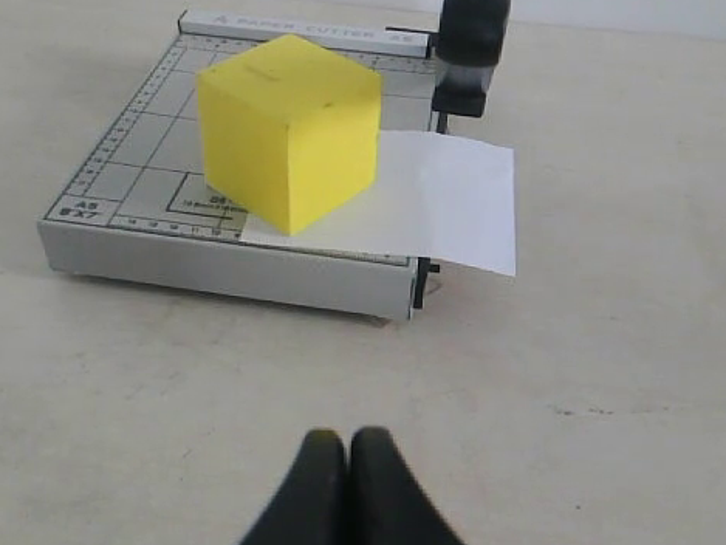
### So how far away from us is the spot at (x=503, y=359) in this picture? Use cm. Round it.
The spot at (x=503, y=359) sits about 35 centimeters away.

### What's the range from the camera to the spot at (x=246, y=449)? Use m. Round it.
About 0.31 meters from the camera.

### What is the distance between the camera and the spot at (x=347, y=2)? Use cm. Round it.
I'd estimate 64 centimeters.

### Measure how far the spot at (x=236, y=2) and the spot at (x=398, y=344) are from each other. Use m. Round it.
It's about 0.40 meters.

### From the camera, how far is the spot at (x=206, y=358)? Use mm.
Roughly 347 millimeters.

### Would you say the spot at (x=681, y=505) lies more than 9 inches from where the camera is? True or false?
True

